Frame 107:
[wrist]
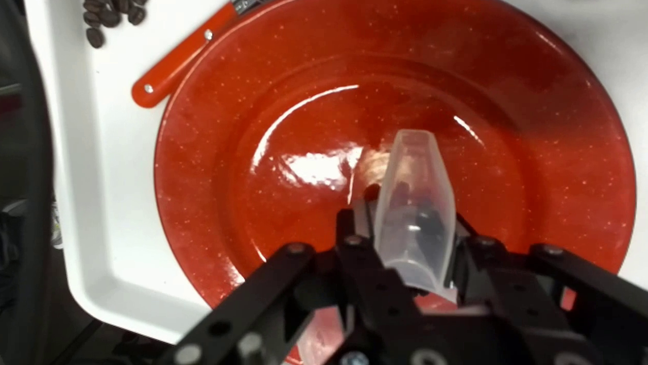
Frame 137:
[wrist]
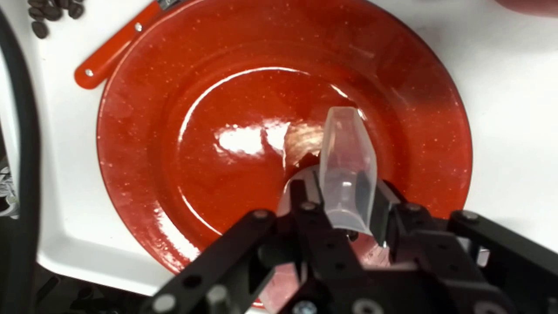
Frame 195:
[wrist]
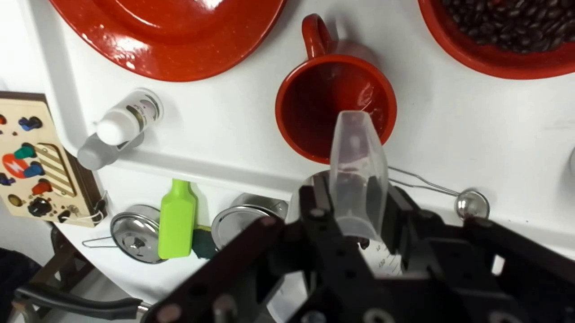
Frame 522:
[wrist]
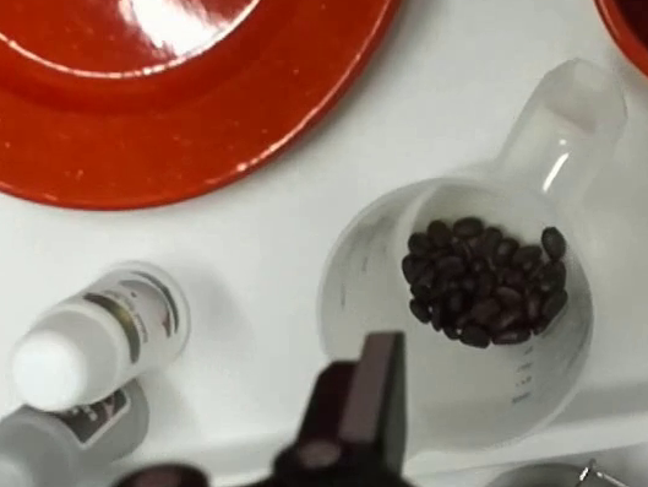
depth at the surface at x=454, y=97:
33.2 centimeters
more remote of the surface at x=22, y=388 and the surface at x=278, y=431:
the surface at x=278, y=431
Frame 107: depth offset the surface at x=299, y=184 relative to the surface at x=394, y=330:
15.2 centimeters
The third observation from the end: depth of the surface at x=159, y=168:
24.9 centimeters
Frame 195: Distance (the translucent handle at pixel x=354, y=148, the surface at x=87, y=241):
53.1 centimeters
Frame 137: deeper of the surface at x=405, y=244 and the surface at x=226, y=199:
the surface at x=226, y=199
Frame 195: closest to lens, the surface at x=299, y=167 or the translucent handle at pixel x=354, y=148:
the translucent handle at pixel x=354, y=148
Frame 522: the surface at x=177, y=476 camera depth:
11.3 centimeters
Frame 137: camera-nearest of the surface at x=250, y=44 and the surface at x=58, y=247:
the surface at x=250, y=44
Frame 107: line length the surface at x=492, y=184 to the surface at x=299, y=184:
11.1 centimeters
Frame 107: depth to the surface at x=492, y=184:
20.5 centimeters
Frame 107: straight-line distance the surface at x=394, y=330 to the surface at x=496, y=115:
14.0 centimeters
